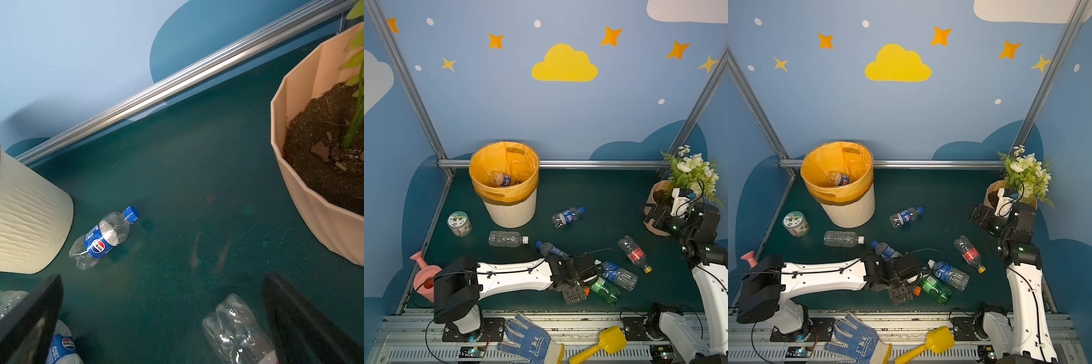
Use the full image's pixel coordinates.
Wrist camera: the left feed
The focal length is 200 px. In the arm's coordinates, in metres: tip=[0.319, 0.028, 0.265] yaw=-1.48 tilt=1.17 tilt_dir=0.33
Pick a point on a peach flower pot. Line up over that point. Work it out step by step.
Peach flower pot: pixel (334, 221)
Where the gripper would land: (241, 318)
Offset right in the picture ~ 0.098 m
Offset up in the picture ~ 0.052 m
Picture right, in the arm's axes = (cos(yaw), sin(yaw)) = (cos(-1.48), sin(-1.48)) = (0.091, -0.996)
Picture up, in the arm's axes = (-sin(yaw), cos(yaw)) = (0.996, 0.091)
Move = offset right * picture right + offset up * picture up = 0.098 * (0.091, -0.996) + 0.052 * (0.996, 0.091) = (0.061, -0.093) m
Goal = tip + move = (0.319, 0.028) + (0.061, -0.093) = (0.380, -0.065) m
Length of the move = sqrt(0.061**2 + (-0.093)**2) = 0.111 m
Lined up before moving (within 0.02 m)? 0.111 >= 0.02, so no
